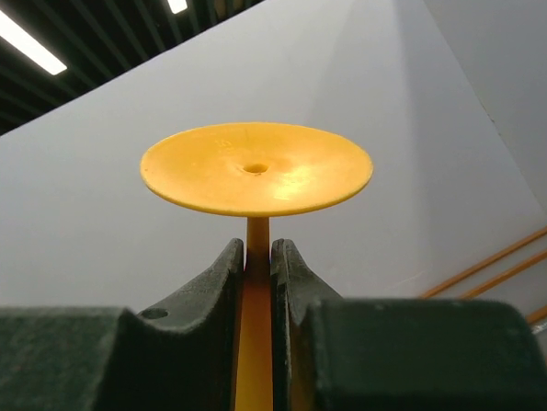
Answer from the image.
Measured point to point, the surface at <308, 92> and the stem at <256, 349> are 642 mm apart.
Along the optical axis, the surface at <311, 99> is offset behind the stem at <256, 349> by 579 mm.
The surface at <195, 201> appears at a camera distance of 100 mm.
